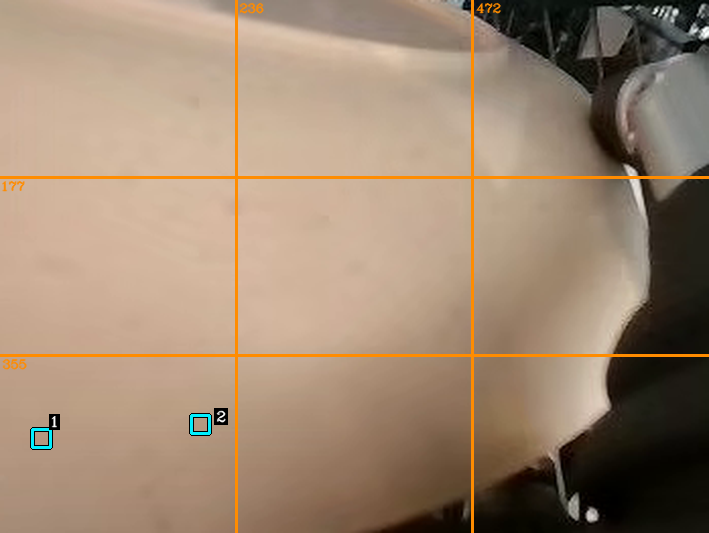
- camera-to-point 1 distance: 6 cm
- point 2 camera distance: 7 cm
